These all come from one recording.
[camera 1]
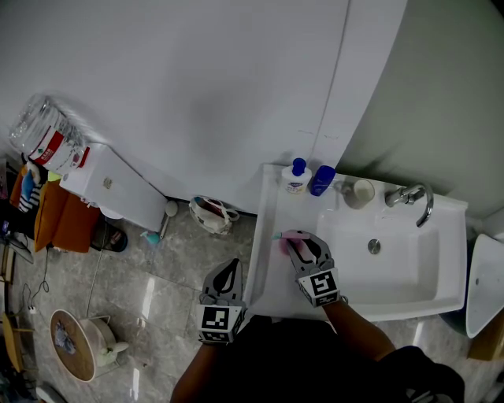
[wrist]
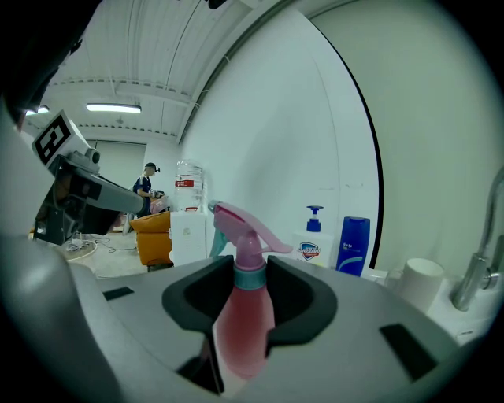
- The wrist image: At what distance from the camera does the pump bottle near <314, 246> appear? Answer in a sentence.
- Its depth is about 22.1cm.
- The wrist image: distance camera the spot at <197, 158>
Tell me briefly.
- Approximately 130.8cm.
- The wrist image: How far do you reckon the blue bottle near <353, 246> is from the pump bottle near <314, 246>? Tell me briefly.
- Best guess: 7.8cm.
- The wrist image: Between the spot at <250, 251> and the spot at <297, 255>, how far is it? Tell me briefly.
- roughly 20.0cm
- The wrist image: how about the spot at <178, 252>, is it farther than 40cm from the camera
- yes
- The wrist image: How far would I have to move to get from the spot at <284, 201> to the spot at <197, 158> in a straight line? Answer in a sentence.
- My estimate is 129.3cm.
